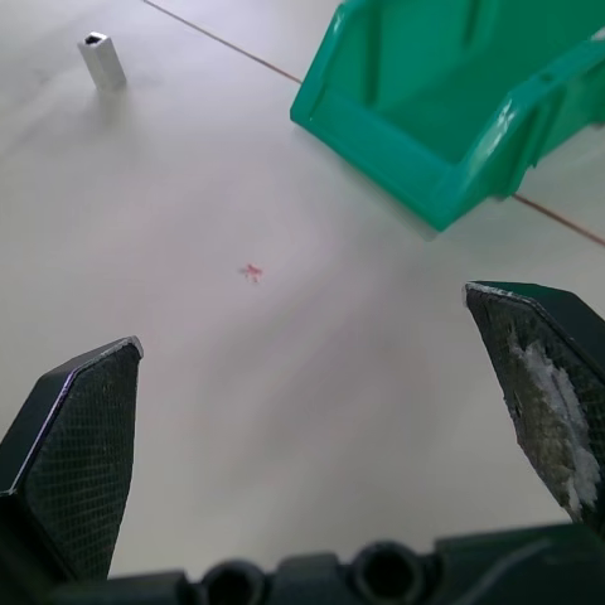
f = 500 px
In the real world, how wide is the white coupler? A rough figure will do. Answer: 23 mm
